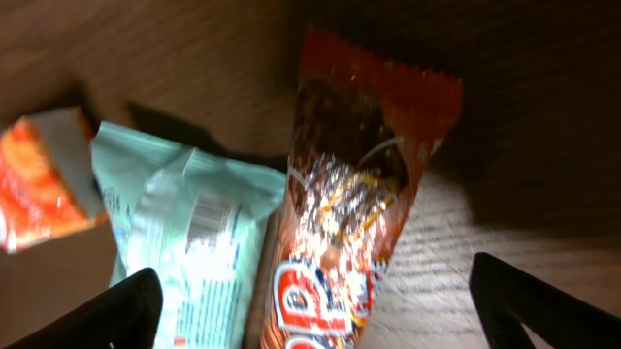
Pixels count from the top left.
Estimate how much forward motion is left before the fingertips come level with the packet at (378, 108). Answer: about 2.0 centimetres
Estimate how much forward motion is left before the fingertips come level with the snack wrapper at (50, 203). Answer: about 4.8 centimetres
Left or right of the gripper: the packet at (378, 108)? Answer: right
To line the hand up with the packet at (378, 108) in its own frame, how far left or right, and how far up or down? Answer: 2.1 centimetres right / 5.0 centimetres up
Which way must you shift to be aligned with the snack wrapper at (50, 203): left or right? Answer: left
